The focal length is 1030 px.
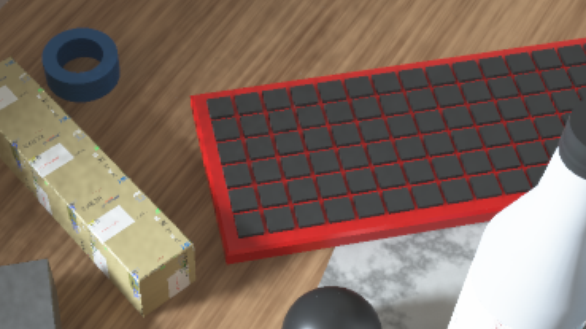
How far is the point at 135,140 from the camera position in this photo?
68.4 centimetres

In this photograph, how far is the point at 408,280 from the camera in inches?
24.71

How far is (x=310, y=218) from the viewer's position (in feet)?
2.07

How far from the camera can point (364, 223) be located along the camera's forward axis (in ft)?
2.08

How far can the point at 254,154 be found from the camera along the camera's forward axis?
660mm

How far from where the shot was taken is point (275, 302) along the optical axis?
61.4 cm

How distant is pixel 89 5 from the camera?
758mm

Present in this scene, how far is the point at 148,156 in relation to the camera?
676 mm
